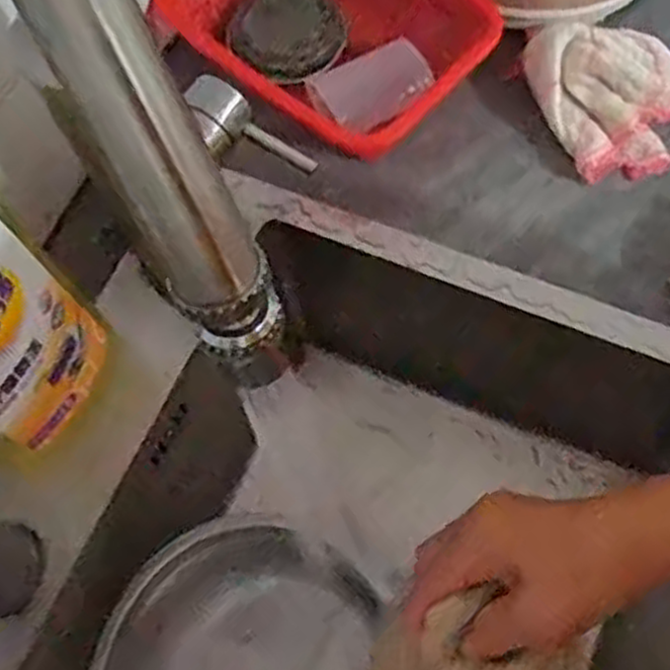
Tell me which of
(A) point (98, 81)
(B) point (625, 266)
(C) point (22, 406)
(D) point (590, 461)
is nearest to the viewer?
(A) point (98, 81)

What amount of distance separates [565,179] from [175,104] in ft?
1.38

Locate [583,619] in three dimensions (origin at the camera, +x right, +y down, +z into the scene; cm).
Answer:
(11.3, 13.0, 35.9)

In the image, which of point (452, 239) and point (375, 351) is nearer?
point (452, 239)

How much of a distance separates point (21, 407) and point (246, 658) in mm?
225

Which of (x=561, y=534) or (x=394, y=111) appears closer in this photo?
(x=561, y=534)

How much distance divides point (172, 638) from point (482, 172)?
1.200ft

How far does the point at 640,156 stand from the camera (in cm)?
52.8

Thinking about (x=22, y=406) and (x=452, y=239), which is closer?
(x=22, y=406)

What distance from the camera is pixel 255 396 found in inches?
26.76

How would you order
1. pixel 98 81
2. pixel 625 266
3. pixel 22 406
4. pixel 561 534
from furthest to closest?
pixel 625 266 → pixel 22 406 → pixel 561 534 → pixel 98 81

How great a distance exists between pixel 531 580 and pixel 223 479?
0.34 m

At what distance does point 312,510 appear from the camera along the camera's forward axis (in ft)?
2.20

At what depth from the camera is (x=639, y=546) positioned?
0.35m

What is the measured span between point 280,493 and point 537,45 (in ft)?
1.30

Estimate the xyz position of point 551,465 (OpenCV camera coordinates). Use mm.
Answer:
(179, 108, 655)

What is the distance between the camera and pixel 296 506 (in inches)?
26.28

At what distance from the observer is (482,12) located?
53.1 cm

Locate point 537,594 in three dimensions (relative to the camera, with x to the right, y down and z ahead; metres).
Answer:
(0.095, 0.121, 0.369)

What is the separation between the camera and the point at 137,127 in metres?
0.17

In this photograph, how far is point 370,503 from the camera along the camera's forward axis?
67.5 cm

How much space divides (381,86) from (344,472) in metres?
0.32

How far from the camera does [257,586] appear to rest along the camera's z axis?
532 millimetres
